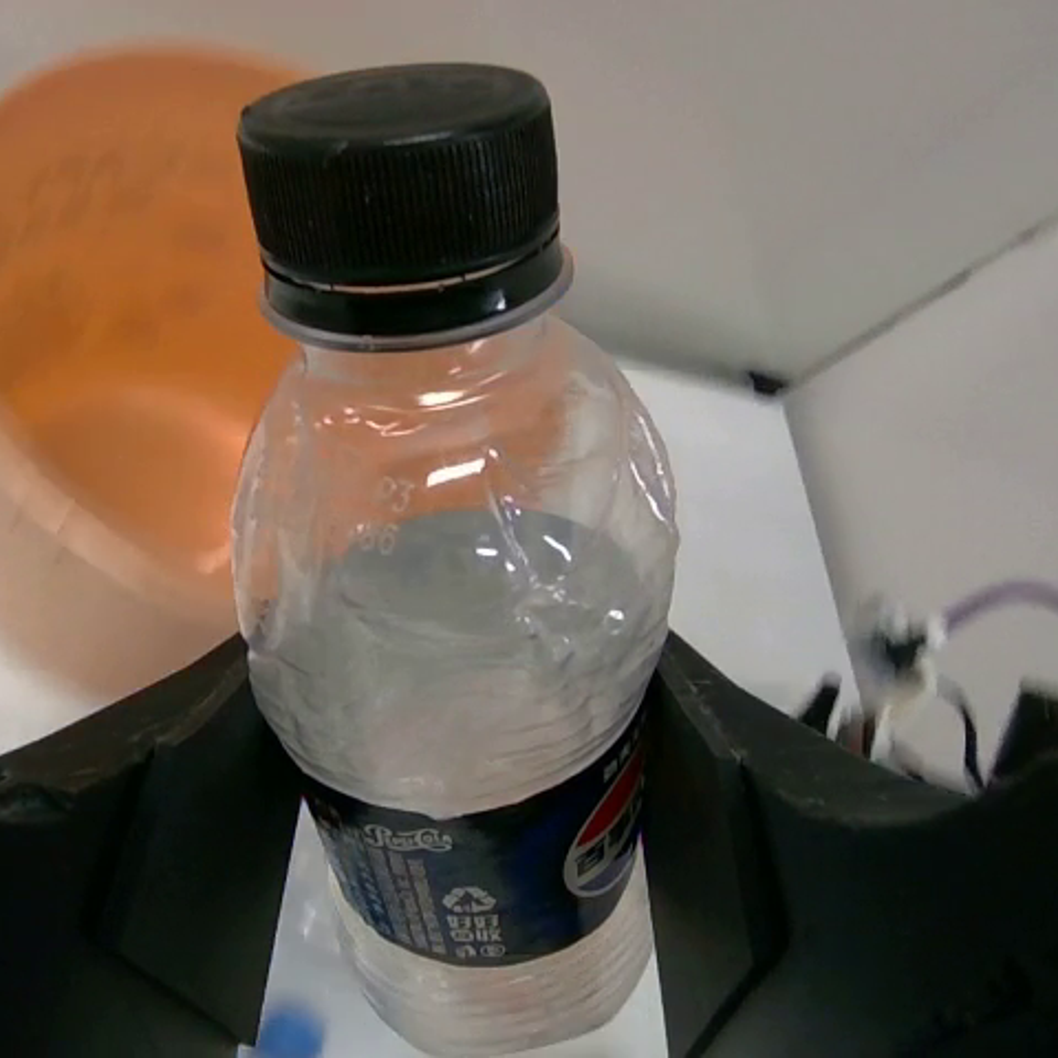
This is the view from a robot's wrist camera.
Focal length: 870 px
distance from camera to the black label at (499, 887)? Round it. 11 centimetres
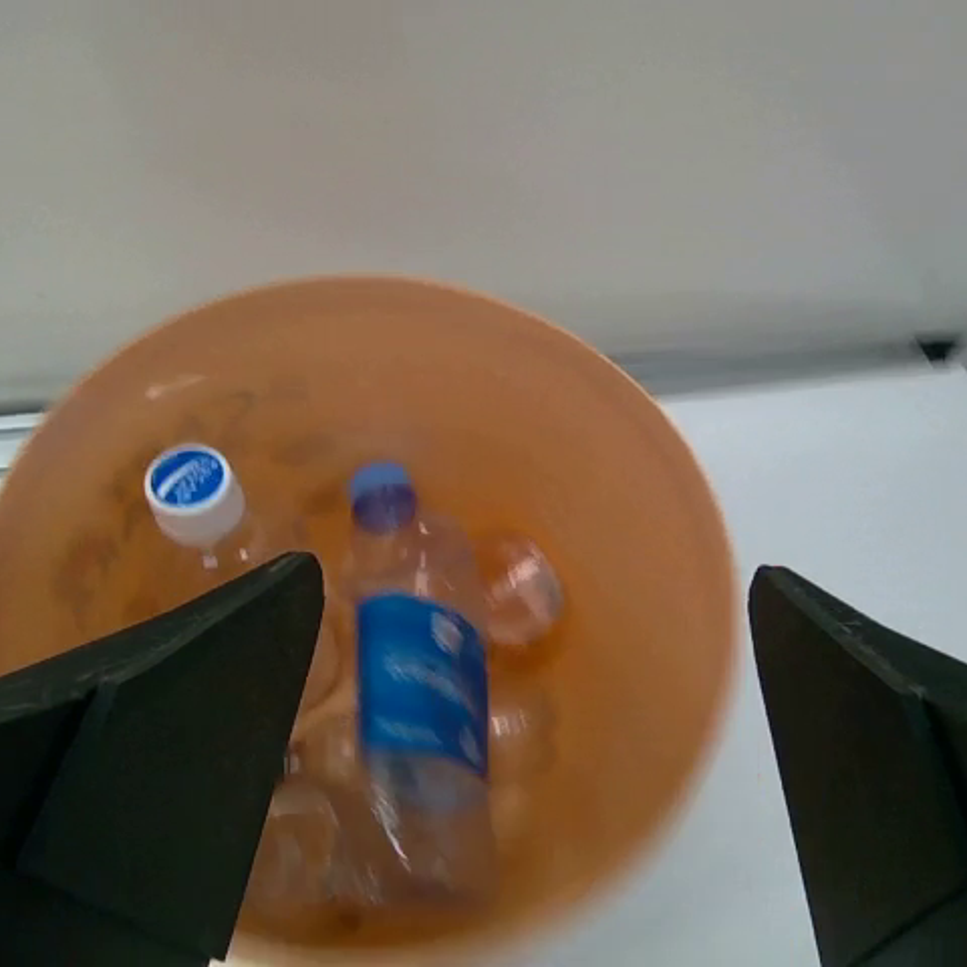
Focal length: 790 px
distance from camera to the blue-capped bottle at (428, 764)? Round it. 27 centimetres
